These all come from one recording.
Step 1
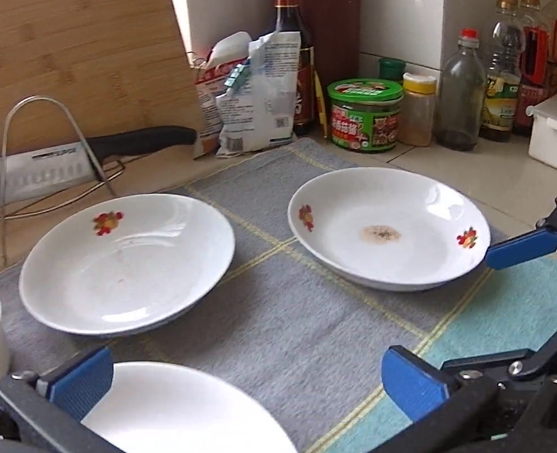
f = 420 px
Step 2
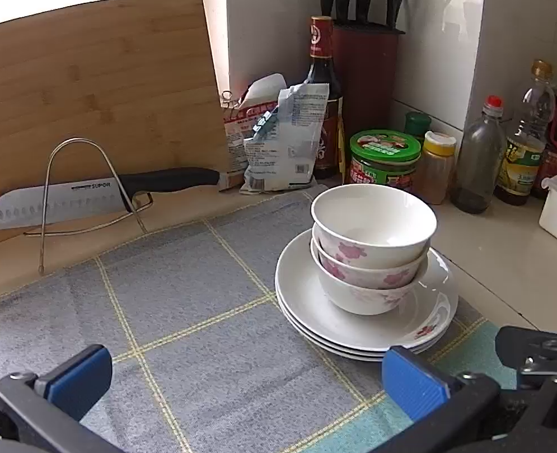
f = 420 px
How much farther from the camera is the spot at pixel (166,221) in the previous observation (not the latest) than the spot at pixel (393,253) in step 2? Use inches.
2.4 inches
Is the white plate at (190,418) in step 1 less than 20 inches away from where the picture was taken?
yes
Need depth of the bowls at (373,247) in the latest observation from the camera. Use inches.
12.5 inches
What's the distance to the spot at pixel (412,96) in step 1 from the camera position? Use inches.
21.0 inches
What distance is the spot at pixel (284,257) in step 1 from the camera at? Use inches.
14.1 inches
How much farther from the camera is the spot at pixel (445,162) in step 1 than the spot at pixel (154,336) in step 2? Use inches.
5.6 inches
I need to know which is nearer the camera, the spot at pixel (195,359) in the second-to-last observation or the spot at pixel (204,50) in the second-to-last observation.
the spot at pixel (195,359) in the second-to-last observation
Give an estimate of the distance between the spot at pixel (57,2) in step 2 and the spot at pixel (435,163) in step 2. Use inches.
24.8 inches
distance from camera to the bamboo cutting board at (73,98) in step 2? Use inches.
16.8 inches
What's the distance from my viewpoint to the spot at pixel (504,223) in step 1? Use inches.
15.9 inches
